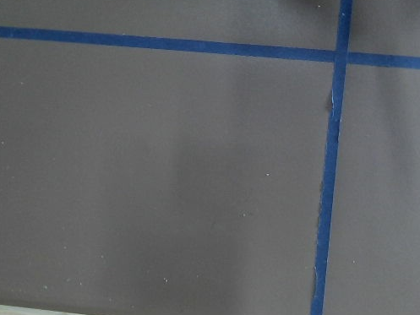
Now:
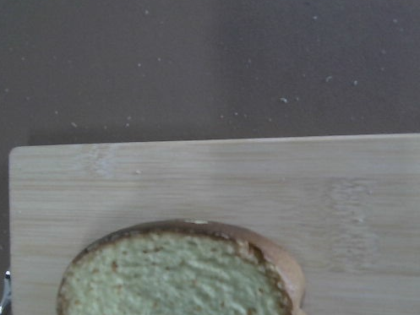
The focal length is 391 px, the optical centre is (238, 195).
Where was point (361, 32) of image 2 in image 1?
[84, 260]
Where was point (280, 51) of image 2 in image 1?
[45, 262]
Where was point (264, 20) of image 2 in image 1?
[38, 245]
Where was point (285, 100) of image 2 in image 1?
[44, 288]
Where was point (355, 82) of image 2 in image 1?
[79, 284]
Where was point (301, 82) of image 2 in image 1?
[53, 280]
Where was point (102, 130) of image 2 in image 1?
out of view
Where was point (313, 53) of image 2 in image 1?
[60, 266]
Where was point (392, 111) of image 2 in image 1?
[94, 302]
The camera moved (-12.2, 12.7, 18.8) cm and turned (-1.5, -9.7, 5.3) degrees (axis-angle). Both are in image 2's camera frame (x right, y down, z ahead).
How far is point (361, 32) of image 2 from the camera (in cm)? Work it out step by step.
Same point in image 1: (84, 260)
Lens distortion: small
With the camera's turn undone = (84, 260) rotated by (1.5, 9.7, -5.3) degrees = (162, 257)
Shift in y = 257 - 32 = 225 px
Pixels from centre = 257 - 195 = 62 px
Depth = (focal length * move down - pixels from centre * move ahead) / shift = (391 * 12.7 - 62 * 18.8) / 225 = (4965.7 - 1165.6) / 225 = 3800.1 / 225 = 16.9 cm
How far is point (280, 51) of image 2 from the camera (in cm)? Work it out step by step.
Same point in image 1: (45, 262)
Lens distortion: small
With the camera's turn undone = (45, 262) rotated by (1.5, 9.7, -5.3) degrees = (128, 261)
Shift in y = 261 - 51 = 210 px
Pixels from centre = 261 - 195 = 66 px
Depth = (focal length * move down - pixels from centre * move ahead) / shift = (391 * 12.7 - 66 * 18.8) / 210 = (4965.7 - 1240.8) / 210 = 3724.9 / 210 = 17.7 cm
